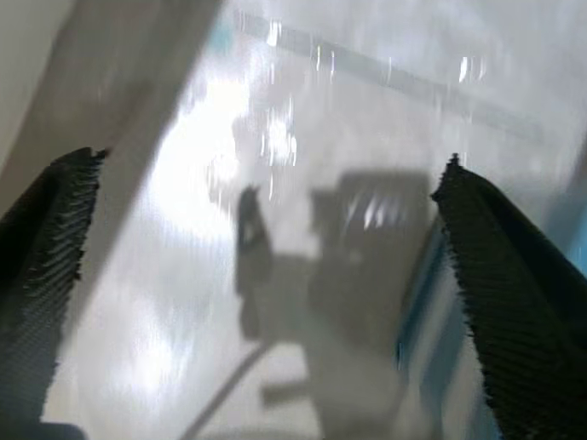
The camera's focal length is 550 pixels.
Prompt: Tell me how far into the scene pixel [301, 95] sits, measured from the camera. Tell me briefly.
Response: I'd estimate 335 millimetres.

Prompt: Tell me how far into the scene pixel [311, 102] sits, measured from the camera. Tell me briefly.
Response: I'd estimate 335 millimetres.

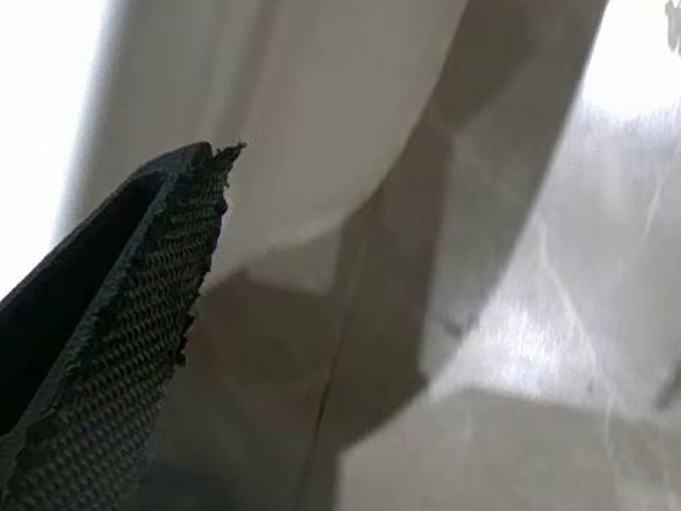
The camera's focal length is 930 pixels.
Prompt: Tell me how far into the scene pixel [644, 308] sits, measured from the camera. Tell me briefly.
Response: I'd estimate 565 millimetres.

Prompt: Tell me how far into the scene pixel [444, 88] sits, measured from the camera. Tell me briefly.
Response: I'd estimate 590 millimetres.

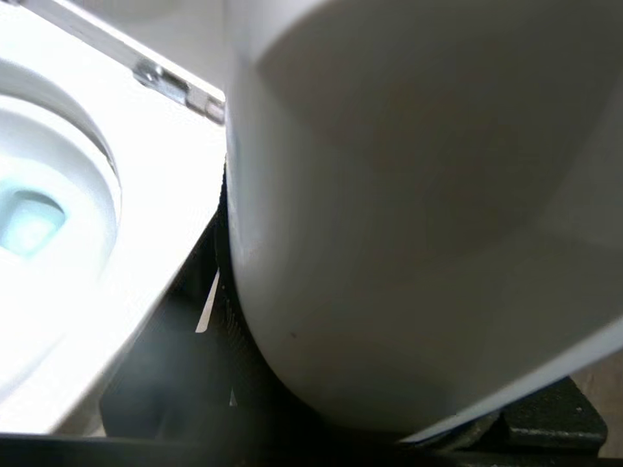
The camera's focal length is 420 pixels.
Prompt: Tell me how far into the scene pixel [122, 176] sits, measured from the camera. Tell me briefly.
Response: I'd estimate 375 millimetres.

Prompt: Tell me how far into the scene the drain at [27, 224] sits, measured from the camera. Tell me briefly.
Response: I'd estimate 472 millimetres.

